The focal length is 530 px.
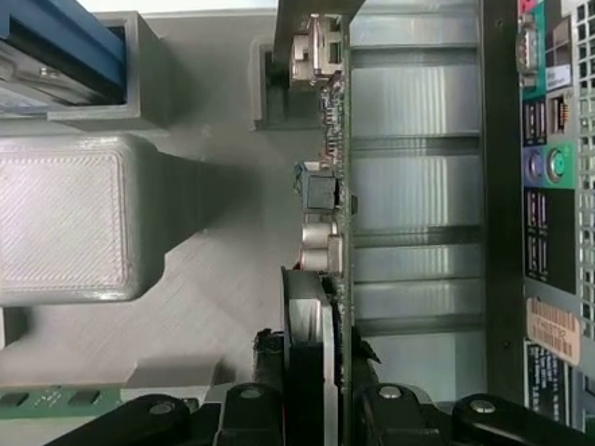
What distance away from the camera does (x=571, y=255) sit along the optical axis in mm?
188

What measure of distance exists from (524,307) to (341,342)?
129mm

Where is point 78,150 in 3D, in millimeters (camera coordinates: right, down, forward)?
(-36, -12, 86)

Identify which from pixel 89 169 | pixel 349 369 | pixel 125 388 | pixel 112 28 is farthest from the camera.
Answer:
pixel 125 388

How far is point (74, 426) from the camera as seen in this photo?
22.8cm

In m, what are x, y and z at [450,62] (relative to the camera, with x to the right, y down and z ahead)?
(0.068, -0.071, 0.232)

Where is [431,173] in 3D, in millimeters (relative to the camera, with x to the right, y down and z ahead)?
(60, -22, 236)

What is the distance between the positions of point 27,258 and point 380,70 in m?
0.182

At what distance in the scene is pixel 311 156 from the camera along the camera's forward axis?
0.228 meters

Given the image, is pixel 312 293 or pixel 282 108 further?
pixel 282 108

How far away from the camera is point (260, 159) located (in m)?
0.227

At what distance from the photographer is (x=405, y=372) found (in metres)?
0.242

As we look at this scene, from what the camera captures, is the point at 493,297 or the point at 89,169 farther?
the point at 493,297

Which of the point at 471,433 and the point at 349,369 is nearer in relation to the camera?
the point at 471,433

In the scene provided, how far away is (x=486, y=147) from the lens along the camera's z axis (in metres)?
0.217

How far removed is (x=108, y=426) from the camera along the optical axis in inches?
3.75

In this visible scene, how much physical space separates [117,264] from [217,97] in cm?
15.0

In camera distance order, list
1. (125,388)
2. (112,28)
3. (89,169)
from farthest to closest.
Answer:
1. (125,388)
2. (112,28)
3. (89,169)

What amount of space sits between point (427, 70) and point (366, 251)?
8.5 cm

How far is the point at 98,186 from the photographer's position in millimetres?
86

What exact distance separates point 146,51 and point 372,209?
4.54 inches

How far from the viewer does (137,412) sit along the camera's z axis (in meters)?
0.100

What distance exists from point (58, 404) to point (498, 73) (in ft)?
0.732
